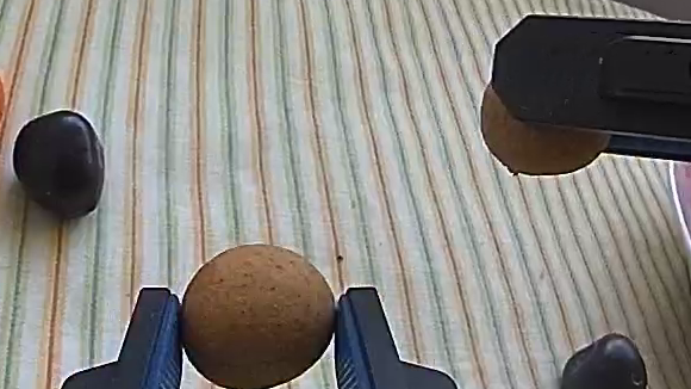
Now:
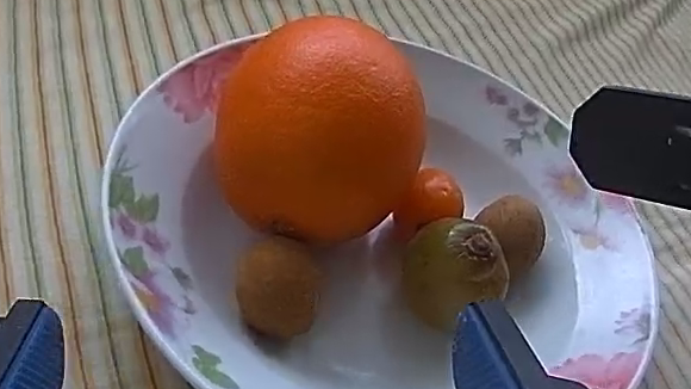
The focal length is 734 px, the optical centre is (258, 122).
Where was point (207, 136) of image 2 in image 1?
out of view
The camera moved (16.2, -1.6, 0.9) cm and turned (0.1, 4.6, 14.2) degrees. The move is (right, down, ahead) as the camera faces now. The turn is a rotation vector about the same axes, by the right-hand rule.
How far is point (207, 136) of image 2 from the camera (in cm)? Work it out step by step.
Same point in image 1: out of view, so can't triangulate
Depth by eye ≈ 24.1 cm
